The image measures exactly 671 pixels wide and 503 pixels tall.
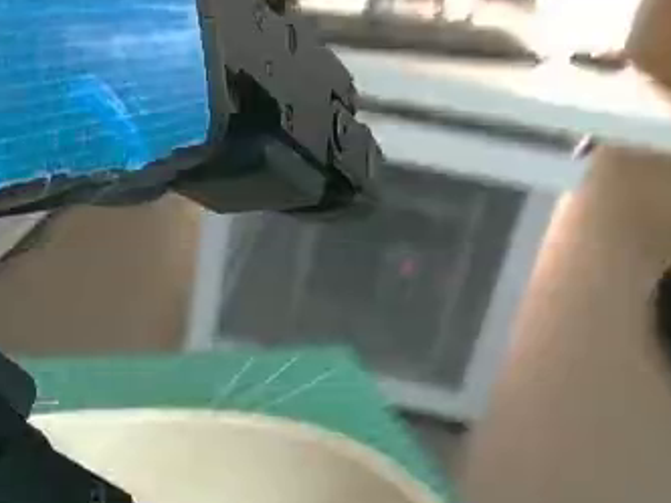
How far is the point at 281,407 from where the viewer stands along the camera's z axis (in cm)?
39.8

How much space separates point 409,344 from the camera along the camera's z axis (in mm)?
1708

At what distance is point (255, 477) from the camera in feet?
0.981

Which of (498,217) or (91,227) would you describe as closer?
(498,217)

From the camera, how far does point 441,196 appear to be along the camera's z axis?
1572mm

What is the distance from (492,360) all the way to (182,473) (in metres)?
1.388

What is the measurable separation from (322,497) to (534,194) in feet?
4.128

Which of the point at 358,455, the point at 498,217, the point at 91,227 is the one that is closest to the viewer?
the point at 358,455

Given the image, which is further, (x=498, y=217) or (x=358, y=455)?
(x=498, y=217)

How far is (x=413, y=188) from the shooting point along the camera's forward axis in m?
1.586

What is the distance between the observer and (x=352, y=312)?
5.604 ft

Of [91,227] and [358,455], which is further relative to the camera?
[91,227]

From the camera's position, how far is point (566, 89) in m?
1.225

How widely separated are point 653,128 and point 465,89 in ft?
0.831

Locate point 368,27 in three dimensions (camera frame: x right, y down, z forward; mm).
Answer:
(49, -361, 1334)

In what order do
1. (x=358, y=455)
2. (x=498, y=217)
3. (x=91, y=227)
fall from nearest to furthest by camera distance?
1. (x=358, y=455)
2. (x=498, y=217)
3. (x=91, y=227)

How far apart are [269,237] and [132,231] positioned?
876 millimetres

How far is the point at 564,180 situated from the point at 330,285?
1.986ft

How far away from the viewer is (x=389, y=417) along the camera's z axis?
0.411m

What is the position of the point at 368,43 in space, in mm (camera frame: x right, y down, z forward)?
(47, -320, 1272)

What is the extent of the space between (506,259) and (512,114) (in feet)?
1.414

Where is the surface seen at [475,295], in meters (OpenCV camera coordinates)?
(0.270, 0.090, 1.608)

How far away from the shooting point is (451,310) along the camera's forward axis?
1650 mm
